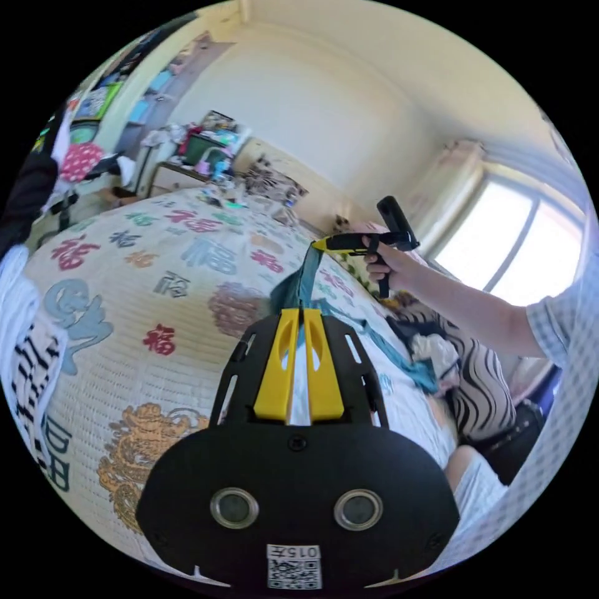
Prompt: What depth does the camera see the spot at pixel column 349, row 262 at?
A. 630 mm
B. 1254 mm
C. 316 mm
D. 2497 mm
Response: B. 1254 mm

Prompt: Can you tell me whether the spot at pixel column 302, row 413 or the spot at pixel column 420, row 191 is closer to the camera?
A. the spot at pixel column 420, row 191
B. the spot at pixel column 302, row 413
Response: B. the spot at pixel column 302, row 413

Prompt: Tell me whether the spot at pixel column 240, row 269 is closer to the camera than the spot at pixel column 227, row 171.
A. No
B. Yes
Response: B. Yes

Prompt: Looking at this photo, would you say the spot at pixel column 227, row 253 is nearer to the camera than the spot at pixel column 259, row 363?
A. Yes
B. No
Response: B. No

